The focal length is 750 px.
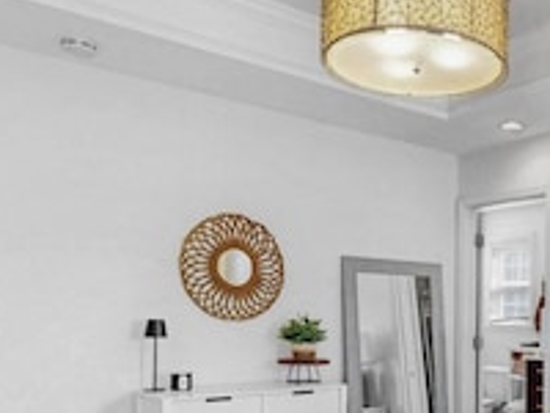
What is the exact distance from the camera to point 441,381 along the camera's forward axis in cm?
496

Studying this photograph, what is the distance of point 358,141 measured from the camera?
4.89m

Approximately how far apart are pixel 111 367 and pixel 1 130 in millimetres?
1196

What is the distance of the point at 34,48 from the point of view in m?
3.99

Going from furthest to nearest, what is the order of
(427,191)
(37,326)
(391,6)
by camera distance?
1. (427,191)
2. (37,326)
3. (391,6)

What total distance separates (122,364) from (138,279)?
1.44 feet

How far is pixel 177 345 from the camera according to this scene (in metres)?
4.22

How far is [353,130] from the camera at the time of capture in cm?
486

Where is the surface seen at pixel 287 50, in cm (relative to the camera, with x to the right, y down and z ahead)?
(11, -75, 396)

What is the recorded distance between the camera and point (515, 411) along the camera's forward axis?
18.7 feet

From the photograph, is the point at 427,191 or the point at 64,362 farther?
the point at 427,191

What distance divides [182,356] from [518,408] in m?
2.92

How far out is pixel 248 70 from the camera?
13.0 ft

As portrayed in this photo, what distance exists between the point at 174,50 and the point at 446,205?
7.19ft

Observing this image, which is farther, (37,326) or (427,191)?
(427,191)

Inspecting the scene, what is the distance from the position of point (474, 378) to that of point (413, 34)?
344 cm

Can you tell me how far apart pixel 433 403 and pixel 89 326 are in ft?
7.26

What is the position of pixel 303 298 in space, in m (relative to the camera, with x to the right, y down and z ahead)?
(0.20, 0.56, 4.60)

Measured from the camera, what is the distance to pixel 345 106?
14.4 feet

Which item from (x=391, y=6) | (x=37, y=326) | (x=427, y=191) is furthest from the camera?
(x=427, y=191)

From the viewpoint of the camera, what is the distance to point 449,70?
234 centimetres

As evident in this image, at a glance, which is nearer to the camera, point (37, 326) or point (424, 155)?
point (37, 326)

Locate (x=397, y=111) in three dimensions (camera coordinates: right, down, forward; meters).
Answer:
(0.73, -0.54, 4.41)
